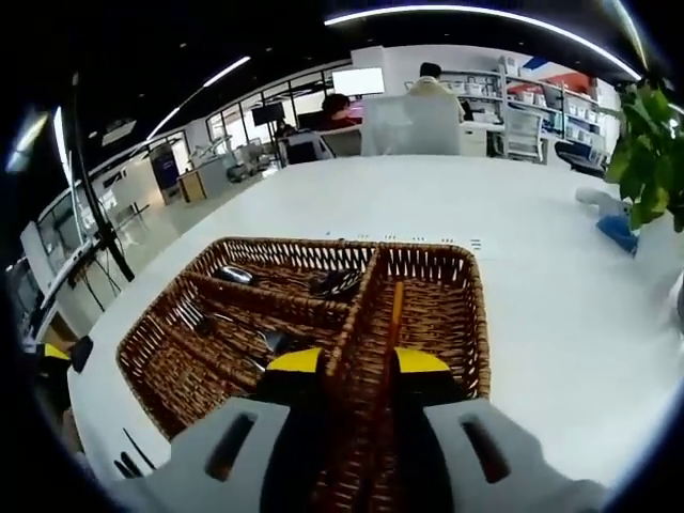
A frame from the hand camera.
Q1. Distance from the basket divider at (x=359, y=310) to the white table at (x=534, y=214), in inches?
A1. 15.9

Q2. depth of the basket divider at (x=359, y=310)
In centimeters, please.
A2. 17.2

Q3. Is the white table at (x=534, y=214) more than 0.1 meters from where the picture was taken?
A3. yes

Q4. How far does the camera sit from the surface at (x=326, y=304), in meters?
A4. 0.183

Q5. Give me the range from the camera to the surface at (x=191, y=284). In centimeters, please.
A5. 25.9

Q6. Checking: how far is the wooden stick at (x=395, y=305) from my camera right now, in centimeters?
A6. 21.3

